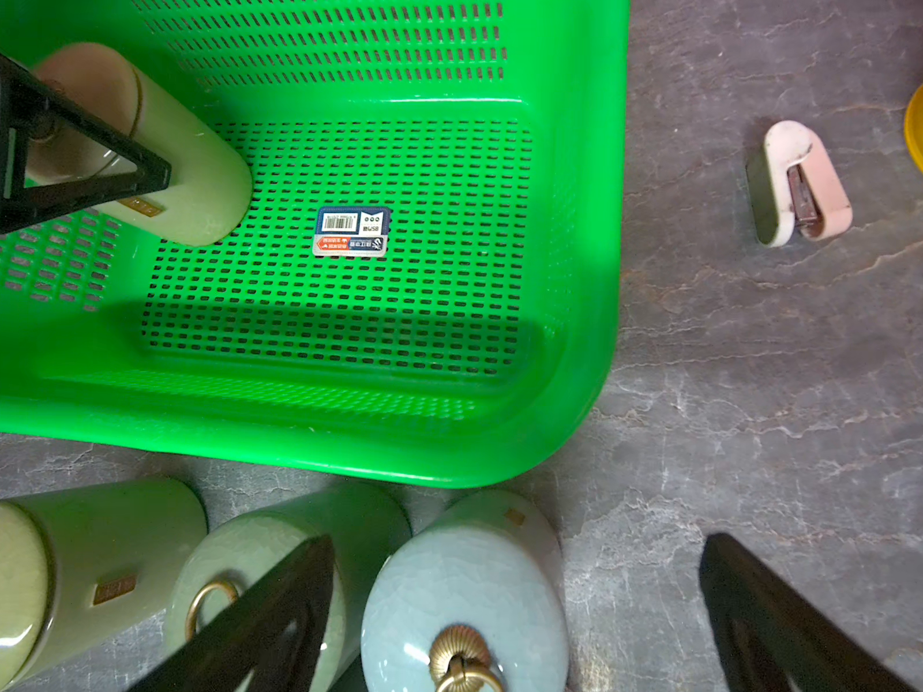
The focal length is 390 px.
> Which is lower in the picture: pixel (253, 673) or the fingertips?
Pixel (253, 673) is lower in the picture.
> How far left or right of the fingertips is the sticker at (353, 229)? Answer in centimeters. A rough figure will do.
11 cm to the left, approximately.
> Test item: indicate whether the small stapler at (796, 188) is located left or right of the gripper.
My answer: right.
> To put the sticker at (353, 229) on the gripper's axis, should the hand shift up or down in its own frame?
In the gripper's frame, pointing straight at the sticker at (353, 229) requires the gripper to move up.
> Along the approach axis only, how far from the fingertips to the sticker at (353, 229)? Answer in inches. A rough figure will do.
9 in in the pointing direction.
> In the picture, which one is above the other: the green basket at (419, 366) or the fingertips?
The green basket at (419, 366) appears above the fingertips in the picture.
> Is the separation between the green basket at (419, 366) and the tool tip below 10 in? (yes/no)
yes
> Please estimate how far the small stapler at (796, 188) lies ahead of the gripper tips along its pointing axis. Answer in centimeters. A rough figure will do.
The small stapler at (796, 188): 18 cm.
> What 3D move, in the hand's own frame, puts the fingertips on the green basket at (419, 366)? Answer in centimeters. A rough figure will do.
Go 6 cm to the left, 4 cm down and 16 cm forward.
